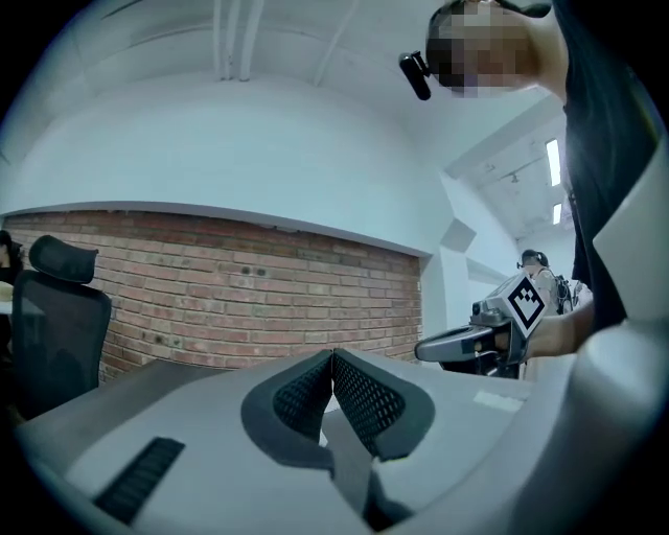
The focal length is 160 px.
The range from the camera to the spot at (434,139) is 108.5 centimetres.
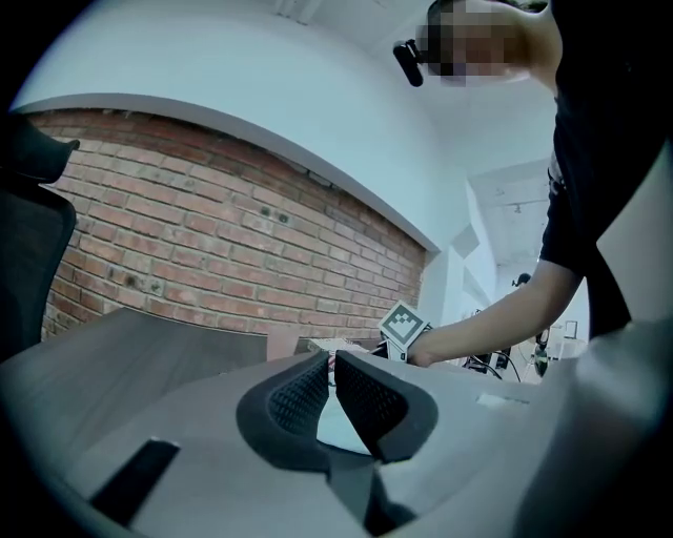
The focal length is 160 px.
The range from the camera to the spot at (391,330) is 24.9 centimetres.
